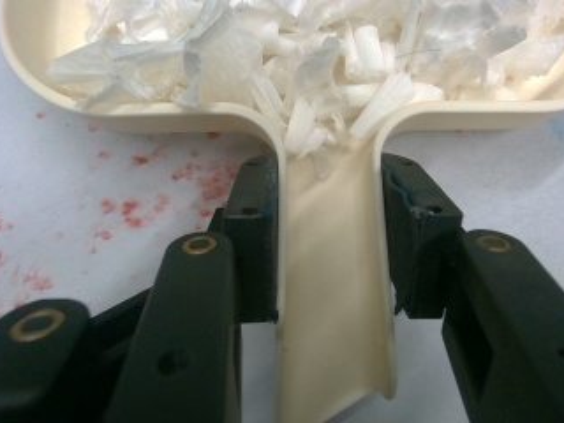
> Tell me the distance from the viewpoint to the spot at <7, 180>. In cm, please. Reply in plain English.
Looking through the camera, the spot at <7, 180> is about 12.4 cm away.
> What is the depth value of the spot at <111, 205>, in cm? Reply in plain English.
The spot at <111, 205> is at a depth of 12.1 cm.
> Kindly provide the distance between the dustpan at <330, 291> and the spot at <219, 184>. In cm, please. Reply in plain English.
Measured point to point, the dustpan at <330, 291> and the spot at <219, 184> are 5.0 cm apart.
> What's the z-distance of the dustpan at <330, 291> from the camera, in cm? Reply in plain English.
The dustpan at <330, 291> sits 9.5 cm from the camera.
